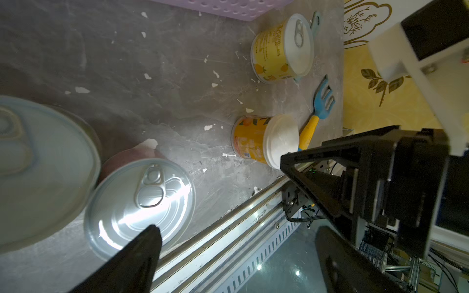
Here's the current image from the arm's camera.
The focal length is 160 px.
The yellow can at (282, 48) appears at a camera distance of 21.3 cm.
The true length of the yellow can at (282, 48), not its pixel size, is 9.5 cm.
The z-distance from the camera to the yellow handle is 35.6 cm.
